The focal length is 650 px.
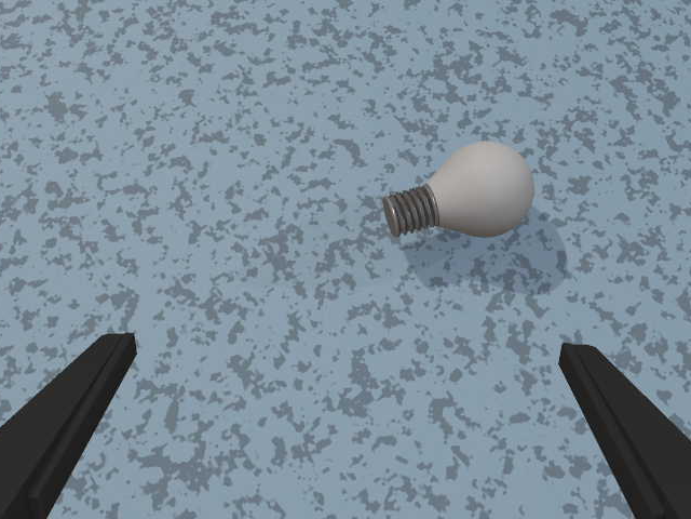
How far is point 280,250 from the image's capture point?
0.610ft

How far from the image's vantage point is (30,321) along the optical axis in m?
0.179

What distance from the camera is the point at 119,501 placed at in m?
0.163

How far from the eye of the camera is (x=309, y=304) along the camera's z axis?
180 mm

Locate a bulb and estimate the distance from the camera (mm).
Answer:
(468,194), 167 mm

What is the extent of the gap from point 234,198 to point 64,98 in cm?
6.6

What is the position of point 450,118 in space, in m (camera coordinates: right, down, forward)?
(0.032, -0.043, 0.201)

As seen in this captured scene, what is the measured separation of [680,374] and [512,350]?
44mm

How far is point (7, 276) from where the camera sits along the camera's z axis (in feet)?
0.604

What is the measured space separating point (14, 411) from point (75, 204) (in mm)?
60

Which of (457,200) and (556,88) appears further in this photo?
(556,88)

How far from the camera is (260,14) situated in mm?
215

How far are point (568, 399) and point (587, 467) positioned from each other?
17 millimetres

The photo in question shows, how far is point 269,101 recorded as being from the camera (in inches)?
8.02

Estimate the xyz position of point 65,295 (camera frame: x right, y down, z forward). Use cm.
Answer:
(-7.8, 1.0, 18.2)

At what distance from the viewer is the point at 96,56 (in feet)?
0.690
